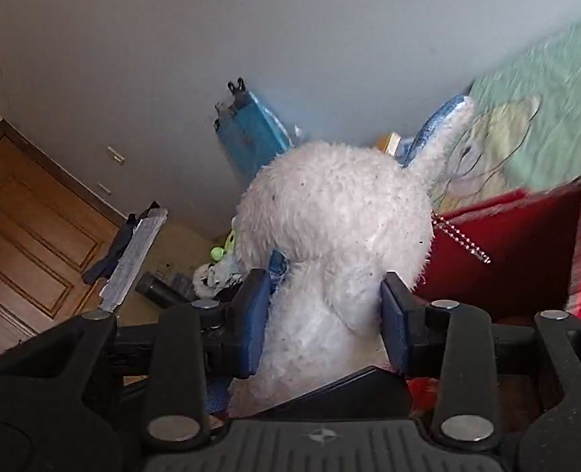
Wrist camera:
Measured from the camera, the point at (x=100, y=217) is two hundred seventy-two centimetres away.
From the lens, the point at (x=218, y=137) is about one hundred twenty-three centimetres away.
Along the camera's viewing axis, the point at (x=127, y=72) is one hundred eighteen centimetres out.
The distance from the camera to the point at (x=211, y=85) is one hundred four centimetres.
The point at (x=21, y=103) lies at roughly one hundred eighty-two centimetres from the camera.
